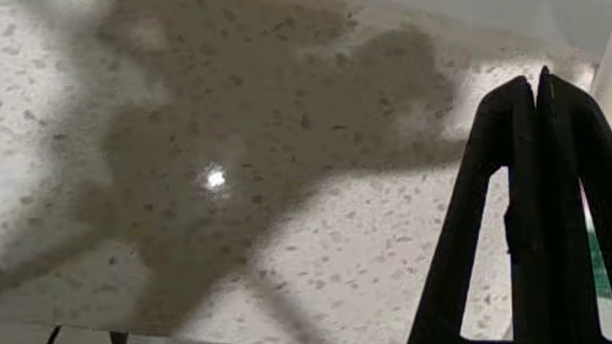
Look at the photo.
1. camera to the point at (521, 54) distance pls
Approximately 22.1 cm.
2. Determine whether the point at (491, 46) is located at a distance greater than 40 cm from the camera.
No.
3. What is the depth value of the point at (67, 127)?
Approximately 23.1 cm.
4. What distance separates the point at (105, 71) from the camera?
Approximately 22.2 cm.
